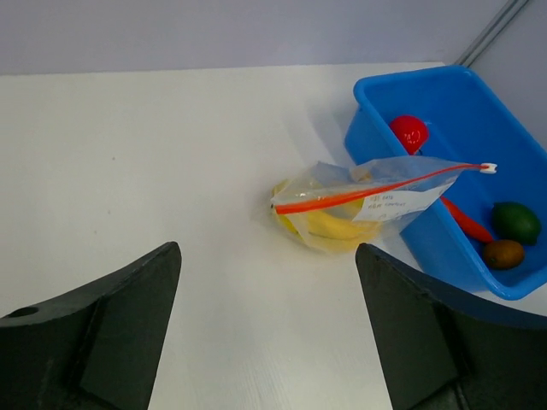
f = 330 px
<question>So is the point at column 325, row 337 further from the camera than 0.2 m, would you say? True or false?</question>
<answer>True.</answer>
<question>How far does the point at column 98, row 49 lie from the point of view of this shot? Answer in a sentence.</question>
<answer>The distance between the lens and the point at column 98, row 49 is 0.533 m.</answer>
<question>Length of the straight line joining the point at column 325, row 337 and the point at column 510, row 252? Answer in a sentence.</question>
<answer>Measured in 3D, the distance from the point at column 325, row 337 to the point at column 510, row 252 is 0.343 m.</answer>
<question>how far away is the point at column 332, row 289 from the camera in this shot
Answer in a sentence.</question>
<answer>From the viewpoint of this photo, the point at column 332, row 289 is 0.492 m away.</answer>
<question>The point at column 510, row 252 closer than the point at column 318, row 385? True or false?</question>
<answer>False.</answer>
